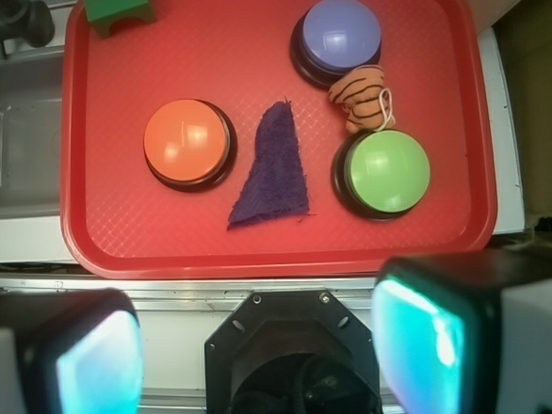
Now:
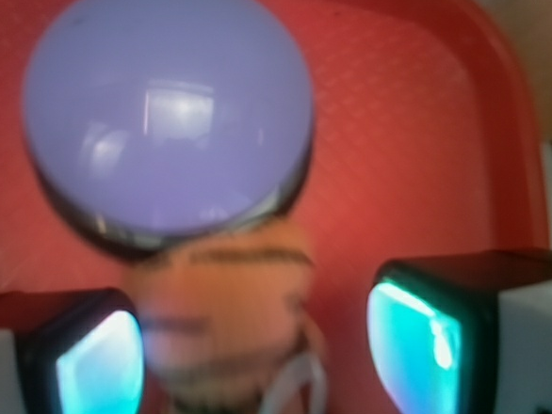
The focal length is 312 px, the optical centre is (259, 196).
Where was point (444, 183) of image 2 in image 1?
[435, 57]
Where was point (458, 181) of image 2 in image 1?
[441, 56]
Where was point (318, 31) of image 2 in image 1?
[376, 4]
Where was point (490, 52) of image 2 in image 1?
out of view
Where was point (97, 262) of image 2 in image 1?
[315, 94]
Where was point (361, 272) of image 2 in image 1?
[403, 91]
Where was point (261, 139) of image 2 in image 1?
[368, 43]
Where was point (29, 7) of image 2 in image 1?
[267, 13]
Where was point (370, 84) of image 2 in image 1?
[400, 22]
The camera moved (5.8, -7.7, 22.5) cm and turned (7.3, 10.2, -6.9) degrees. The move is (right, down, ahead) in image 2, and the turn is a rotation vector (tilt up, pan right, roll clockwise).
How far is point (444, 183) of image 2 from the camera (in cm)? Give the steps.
In image 1: (435, 57)
Lens distortion: too large to triangulate
Depth ≈ 12.7 cm
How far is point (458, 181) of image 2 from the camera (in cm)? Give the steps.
In image 1: (441, 56)
Lens distortion: too large to triangulate
Depth ≈ 12.8 cm
